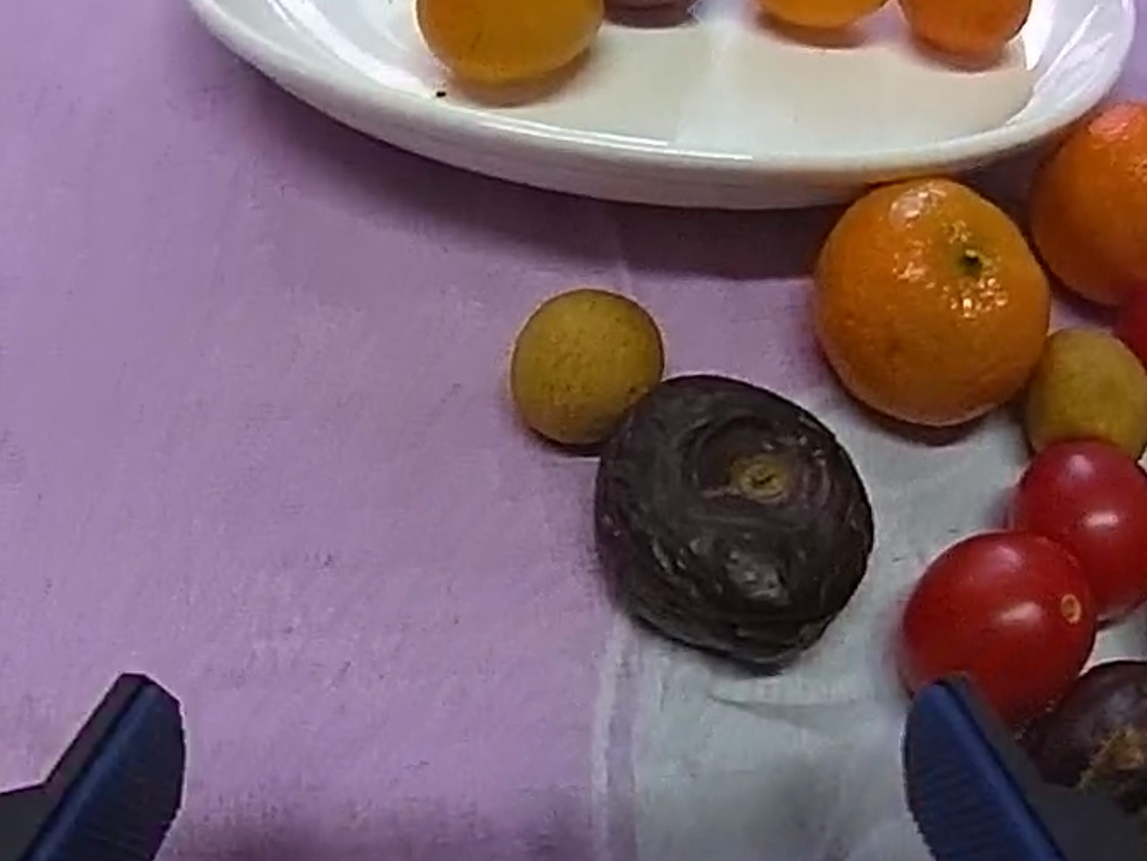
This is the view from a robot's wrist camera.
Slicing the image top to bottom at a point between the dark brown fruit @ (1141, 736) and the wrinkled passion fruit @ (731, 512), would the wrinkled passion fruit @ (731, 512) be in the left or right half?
left
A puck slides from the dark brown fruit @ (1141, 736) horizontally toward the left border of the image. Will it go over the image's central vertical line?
yes
